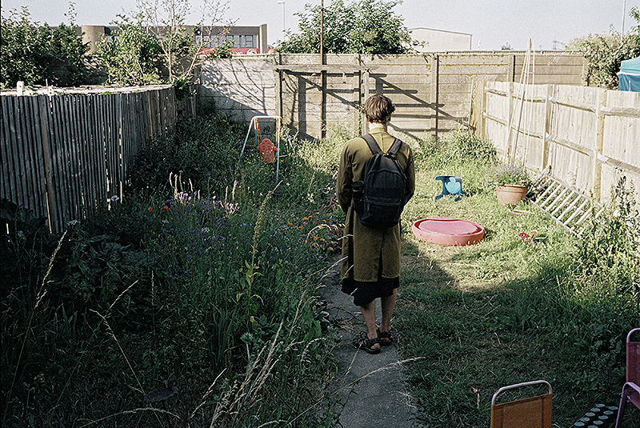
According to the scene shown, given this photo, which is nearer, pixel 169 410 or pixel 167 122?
pixel 169 410

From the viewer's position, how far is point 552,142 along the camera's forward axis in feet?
30.0

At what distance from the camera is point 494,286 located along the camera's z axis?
19.6 feet

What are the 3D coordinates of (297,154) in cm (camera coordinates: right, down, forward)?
(-48, -126, 1193)

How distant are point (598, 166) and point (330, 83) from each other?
24.4 ft

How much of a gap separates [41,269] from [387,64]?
11.2 meters

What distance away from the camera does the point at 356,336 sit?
492 cm

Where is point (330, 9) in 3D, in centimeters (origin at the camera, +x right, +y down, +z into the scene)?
(30, -606, 1684)

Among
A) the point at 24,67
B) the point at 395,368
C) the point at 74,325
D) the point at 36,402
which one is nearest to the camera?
the point at 36,402

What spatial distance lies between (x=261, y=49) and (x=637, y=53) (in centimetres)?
2982

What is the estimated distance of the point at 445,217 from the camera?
8.70 m

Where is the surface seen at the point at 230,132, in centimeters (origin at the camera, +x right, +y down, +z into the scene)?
(-196, -178, 1241)

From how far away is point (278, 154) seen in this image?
10.4 metres

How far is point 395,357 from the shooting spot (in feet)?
14.9

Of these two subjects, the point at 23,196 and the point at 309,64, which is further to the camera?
the point at 309,64

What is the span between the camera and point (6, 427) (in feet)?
7.85

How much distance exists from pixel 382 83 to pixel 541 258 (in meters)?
8.21

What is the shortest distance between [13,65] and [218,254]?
1081 centimetres

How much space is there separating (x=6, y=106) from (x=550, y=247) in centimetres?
562

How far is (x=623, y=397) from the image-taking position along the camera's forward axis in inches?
125

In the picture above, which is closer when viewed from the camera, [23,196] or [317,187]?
[23,196]

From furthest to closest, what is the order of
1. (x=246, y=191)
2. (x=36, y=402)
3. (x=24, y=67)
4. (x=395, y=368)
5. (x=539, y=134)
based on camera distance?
(x=24, y=67)
(x=539, y=134)
(x=246, y=191)
(x=395, y=368)
(x=36, y=402)

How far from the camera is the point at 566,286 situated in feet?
17.2
